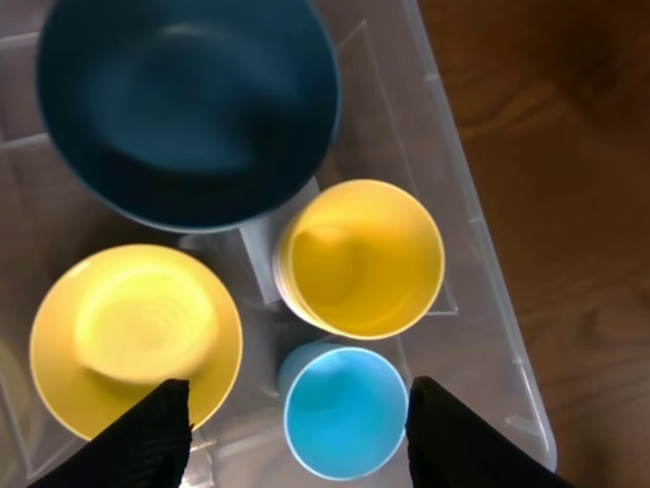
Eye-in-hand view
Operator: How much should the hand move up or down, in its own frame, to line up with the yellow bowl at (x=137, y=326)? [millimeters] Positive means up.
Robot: -111
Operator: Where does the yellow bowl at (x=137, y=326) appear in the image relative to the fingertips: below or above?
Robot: Above
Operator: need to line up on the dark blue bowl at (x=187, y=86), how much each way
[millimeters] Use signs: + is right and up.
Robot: (-72, 36)
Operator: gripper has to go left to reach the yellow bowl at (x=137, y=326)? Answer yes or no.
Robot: Yes
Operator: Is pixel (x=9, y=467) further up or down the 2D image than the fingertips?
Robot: Down
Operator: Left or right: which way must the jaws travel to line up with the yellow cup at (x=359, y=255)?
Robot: right
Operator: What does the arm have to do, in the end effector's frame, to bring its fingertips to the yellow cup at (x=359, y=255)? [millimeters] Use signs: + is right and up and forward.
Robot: (46, -60, 183)
